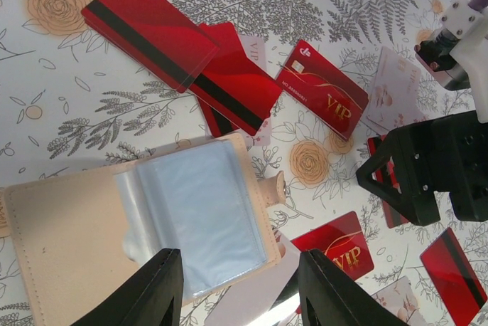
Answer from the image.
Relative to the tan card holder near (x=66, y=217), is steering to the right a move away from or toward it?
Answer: Away from.
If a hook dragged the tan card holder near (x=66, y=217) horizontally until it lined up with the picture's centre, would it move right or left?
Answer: Right.
